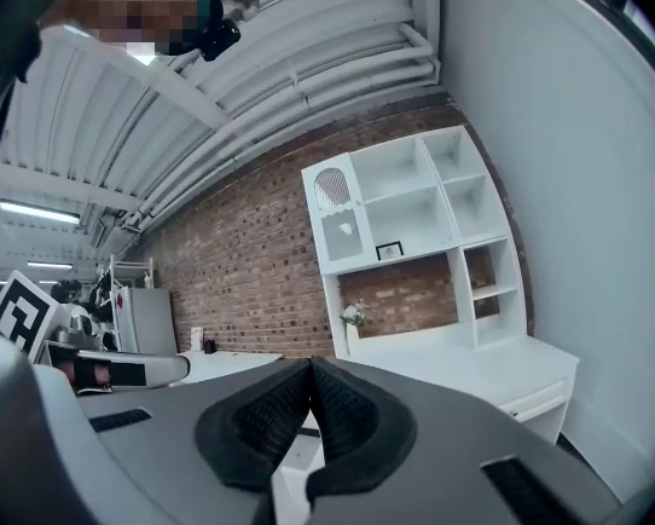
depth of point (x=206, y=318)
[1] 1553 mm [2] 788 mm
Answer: [1] 1553 mm
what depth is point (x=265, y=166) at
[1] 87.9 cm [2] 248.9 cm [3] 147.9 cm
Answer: [3] 147.9 cm
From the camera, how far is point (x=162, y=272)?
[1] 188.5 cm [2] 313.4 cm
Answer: [1] 188.5 cm
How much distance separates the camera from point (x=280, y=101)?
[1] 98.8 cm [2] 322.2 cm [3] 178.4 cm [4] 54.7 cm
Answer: [1] 98.8 cm
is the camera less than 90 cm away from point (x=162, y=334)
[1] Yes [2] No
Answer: [2] No
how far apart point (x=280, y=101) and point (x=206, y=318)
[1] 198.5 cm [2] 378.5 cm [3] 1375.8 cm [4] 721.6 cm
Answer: [1] 198.5 cm
